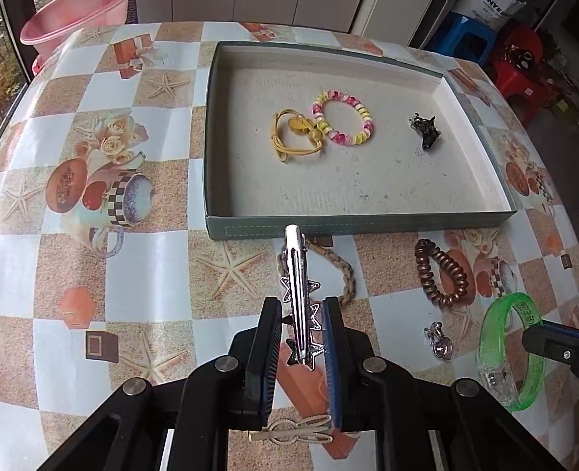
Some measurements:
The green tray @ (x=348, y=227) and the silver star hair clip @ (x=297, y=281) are ten centimetres apart.
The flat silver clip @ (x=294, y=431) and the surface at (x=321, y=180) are nineteen centimetres apart.
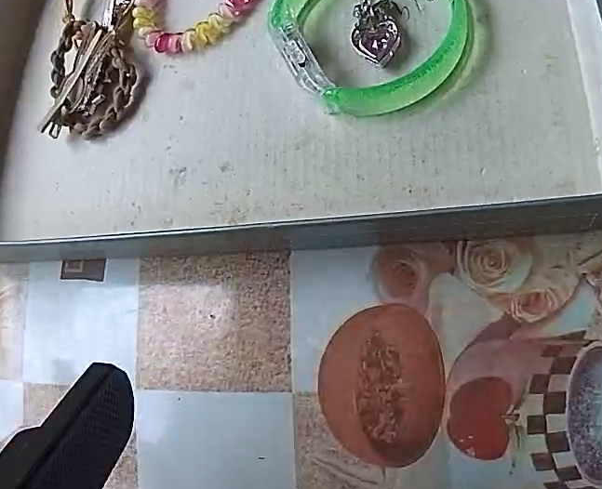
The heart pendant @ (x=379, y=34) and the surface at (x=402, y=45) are one centimetre apart.
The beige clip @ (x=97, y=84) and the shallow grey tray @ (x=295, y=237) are thirteen centimetres apart.
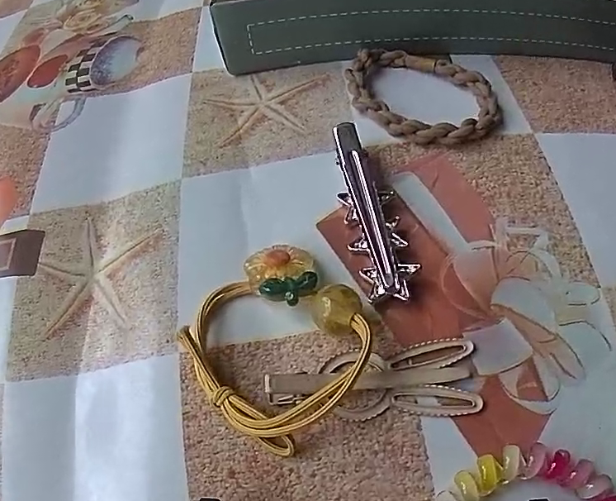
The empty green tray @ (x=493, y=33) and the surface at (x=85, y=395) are twenty centimetres apart.
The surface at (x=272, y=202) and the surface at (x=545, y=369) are ten centimetres apart.
